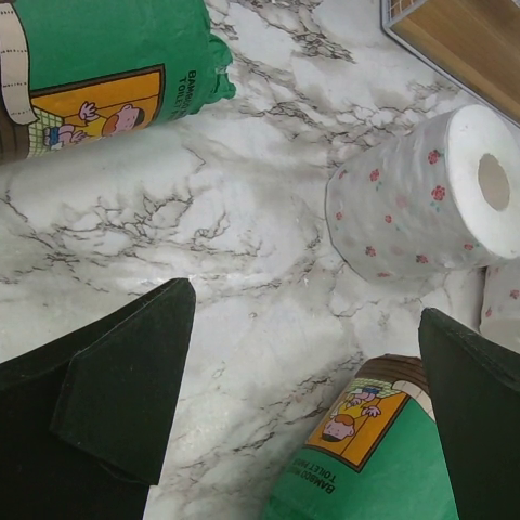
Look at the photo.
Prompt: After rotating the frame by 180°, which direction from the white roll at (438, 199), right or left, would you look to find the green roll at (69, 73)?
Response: right

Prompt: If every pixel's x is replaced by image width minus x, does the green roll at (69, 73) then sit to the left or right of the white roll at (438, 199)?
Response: right

